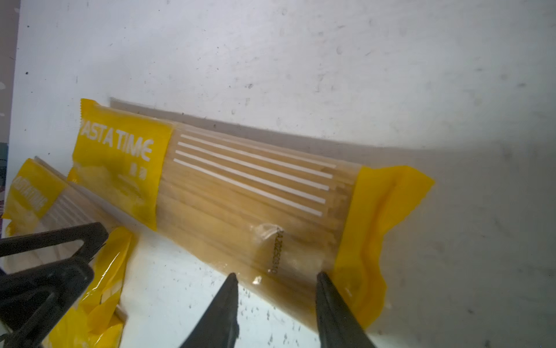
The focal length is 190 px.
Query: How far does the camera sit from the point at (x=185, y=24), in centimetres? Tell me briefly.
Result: From the viewpoint of this photo, the point at (x=185, y=24) is 17 centimetres away.
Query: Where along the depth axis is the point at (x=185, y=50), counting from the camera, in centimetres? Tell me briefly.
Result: The point at (x=185, y=50) sits 17 centimetres from the camera.
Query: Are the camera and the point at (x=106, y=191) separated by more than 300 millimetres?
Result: No
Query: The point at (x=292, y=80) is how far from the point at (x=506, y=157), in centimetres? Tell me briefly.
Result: The straight-line distance between the point at (x=506, y=157) and the point at (x=292, y=80) is 11 centimetres.
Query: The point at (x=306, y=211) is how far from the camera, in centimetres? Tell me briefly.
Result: Measured from the camera, the point at (x=306, y=211) is 9 centimetres away.
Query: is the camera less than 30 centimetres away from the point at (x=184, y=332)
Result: Yes
